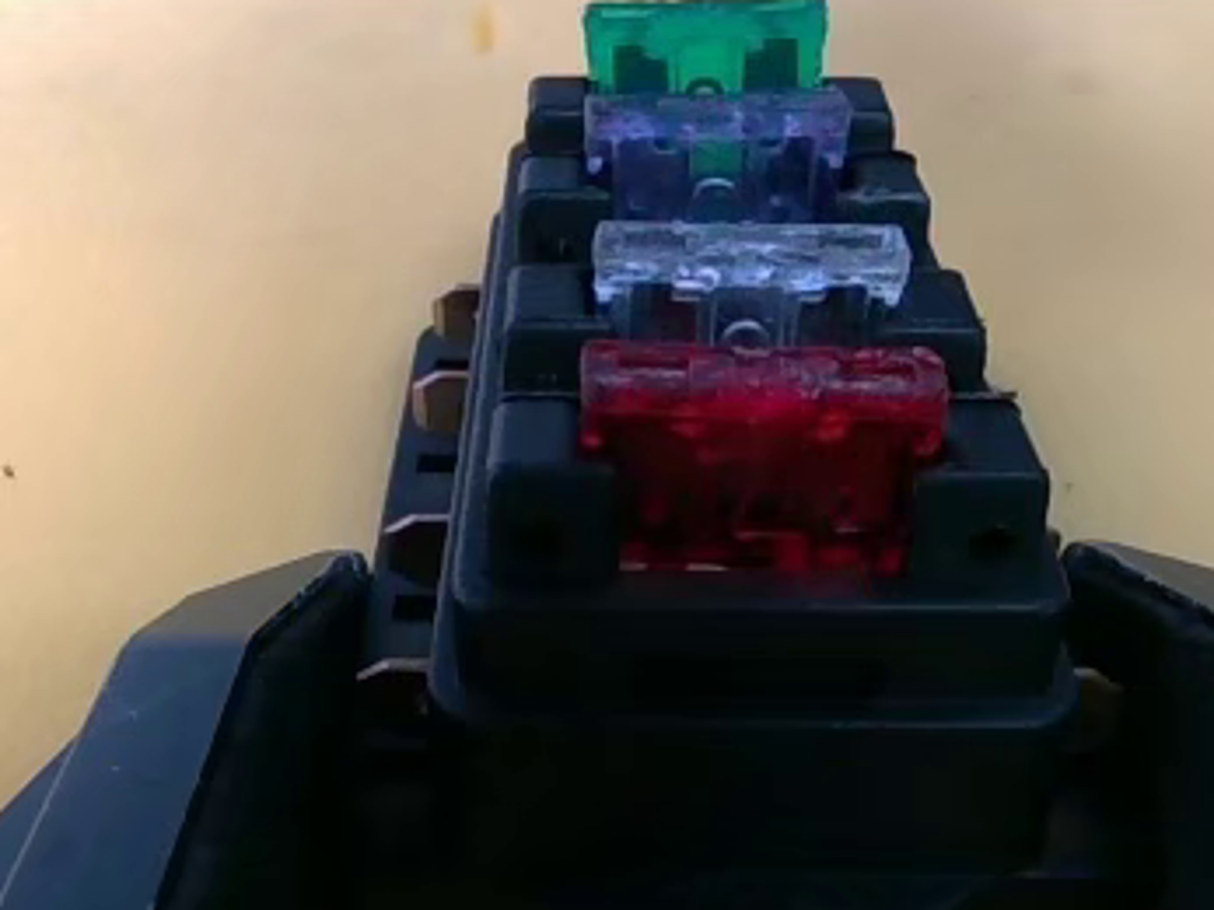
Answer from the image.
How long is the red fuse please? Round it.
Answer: 0.02 m.
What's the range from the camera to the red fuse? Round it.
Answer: 0.08 m.
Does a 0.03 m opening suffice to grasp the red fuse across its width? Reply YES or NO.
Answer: YES.
